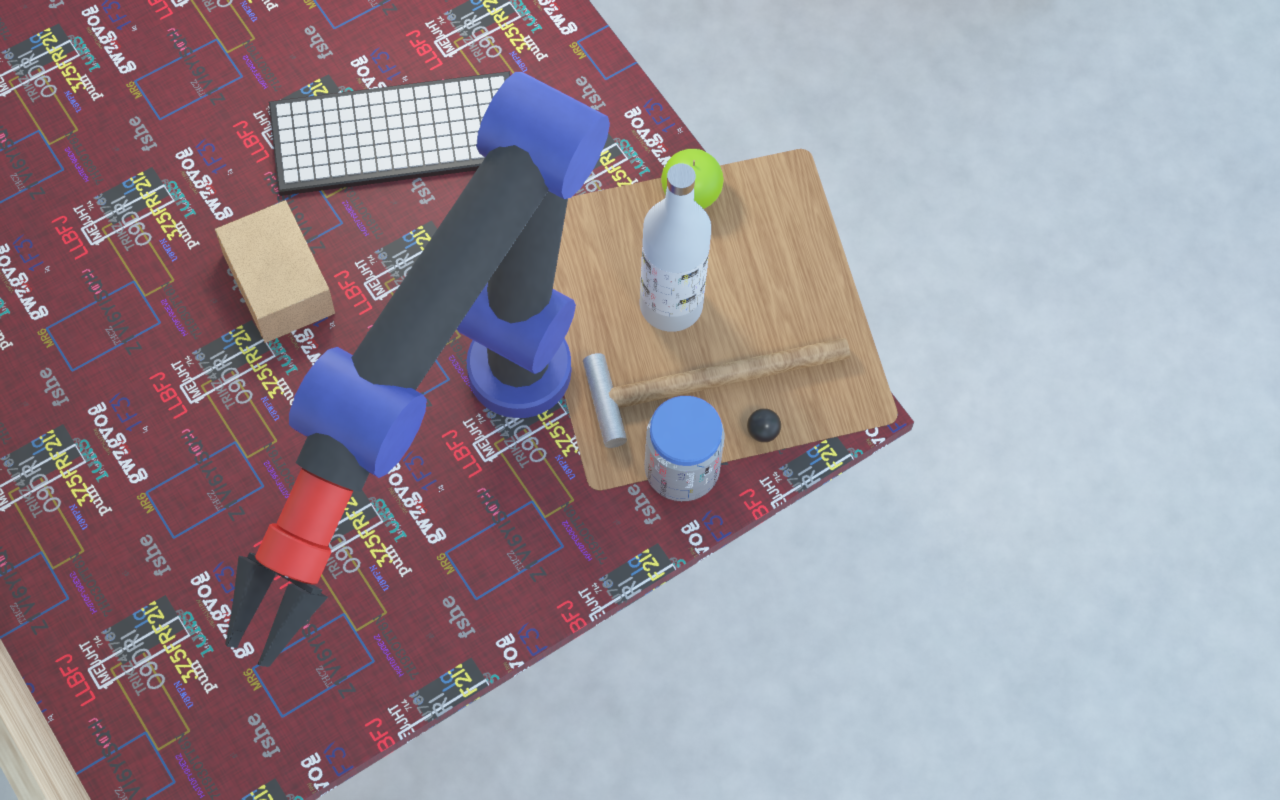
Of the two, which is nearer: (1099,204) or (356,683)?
(356,683)

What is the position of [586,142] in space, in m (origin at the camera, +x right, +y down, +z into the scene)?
(-0.053, -0.253, 2.092)

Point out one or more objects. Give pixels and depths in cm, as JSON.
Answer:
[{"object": "hammer", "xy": [693, 381], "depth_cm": 247.3}, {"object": "ball", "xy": [764, 425], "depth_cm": 243.7}]

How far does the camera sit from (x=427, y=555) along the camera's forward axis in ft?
7.891

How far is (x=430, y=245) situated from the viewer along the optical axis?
2093 millimetres

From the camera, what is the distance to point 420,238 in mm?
2571

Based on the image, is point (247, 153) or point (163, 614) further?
point (247, 153)

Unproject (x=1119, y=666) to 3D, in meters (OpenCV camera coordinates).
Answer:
(0.726, 0.403, 3.219)

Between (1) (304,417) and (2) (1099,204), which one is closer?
(1) (304,417)

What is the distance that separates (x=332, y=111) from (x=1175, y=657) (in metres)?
1.531

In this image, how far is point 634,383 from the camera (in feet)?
8.119

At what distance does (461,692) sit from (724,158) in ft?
4.811

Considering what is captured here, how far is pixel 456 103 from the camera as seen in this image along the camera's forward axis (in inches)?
103.58

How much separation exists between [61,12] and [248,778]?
103.1 cm

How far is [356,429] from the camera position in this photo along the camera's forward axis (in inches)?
80.47

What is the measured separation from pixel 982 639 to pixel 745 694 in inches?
14.69

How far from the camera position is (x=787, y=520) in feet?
10.839

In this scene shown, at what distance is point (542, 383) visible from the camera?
2456 millimetres
